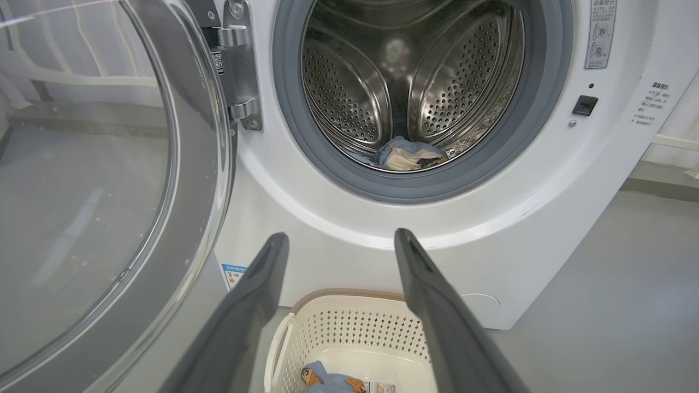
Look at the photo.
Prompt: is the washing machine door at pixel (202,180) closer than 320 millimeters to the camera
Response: yes

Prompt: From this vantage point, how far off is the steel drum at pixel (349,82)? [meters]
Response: 0.639

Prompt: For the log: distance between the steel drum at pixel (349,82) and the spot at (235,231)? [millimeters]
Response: 427

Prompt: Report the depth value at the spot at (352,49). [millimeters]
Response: 592

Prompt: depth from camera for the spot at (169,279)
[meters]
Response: 0.194

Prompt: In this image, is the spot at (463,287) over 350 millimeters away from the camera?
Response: yes

